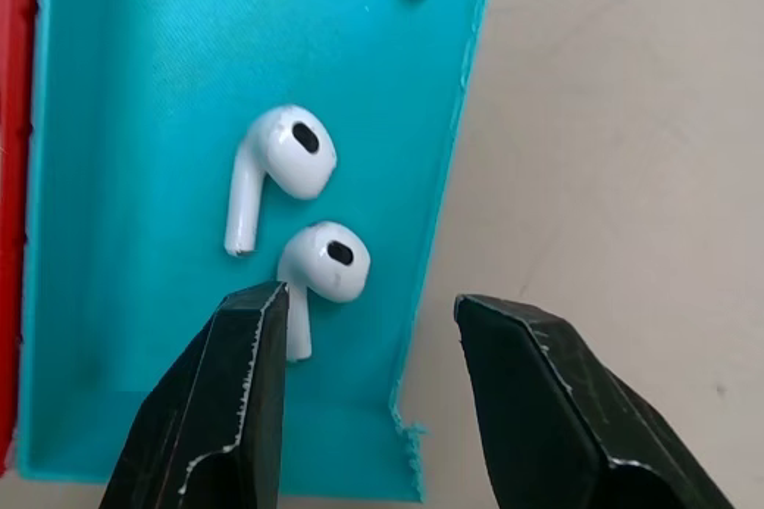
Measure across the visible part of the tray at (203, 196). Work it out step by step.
True span ≈ 7.8 cm
Endpoints: (29, 188), (439, 209)
Apparent span = √((439 − 29)² + (209 − 188)²) = 411 px
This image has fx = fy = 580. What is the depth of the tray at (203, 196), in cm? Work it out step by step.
Distance = focal length × true span ÷ apparent span = 580 × 7.8 ÷ 411 = 11.0 cm
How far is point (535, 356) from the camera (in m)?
0.074
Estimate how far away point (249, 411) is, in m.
0.065
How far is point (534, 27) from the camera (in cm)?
11.8
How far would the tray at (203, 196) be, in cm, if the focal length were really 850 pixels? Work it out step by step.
Distance = focal length × true span ÷ apparent span = 850 × 7.8 ÷ 411 = 16.1 cm
